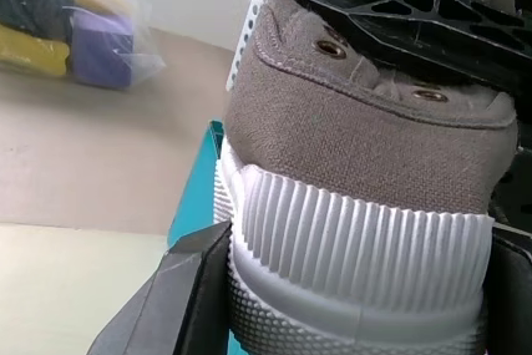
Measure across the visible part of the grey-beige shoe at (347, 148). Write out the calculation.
Real size ≈ 5.4 cm
Edges: (226, 130), (503, 172)
Apparent size = √((503 - 226)² + (172 - 130)²) = 280 px
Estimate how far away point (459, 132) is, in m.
0.09
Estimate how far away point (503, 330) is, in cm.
8.2
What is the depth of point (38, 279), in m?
0.26
